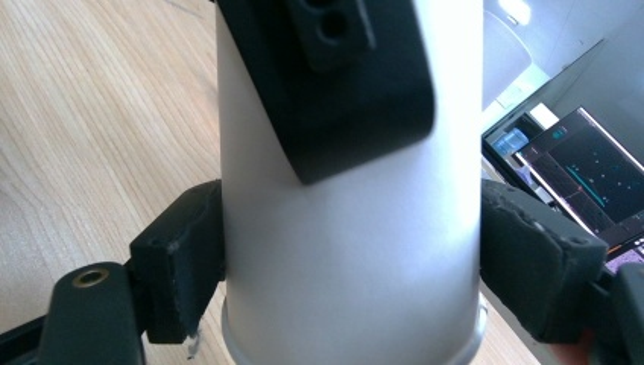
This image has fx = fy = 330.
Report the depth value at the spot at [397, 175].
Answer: The camera is 6.3 cm from the spot at [397, 175].
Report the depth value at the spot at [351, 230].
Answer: The camera is 6.4 cm from the spot at [351, 230].
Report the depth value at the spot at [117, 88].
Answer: The camera is 21.9 cm from the spot at [117, 88].
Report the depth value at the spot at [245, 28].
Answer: The camera is 5.3 cm from the spot at [245, 28].
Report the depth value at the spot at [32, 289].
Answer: The camera is 11.7 cm from the spot at [32, 289].
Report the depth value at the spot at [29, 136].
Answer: The camera is 15.5 cm from the spot at [29, 136].
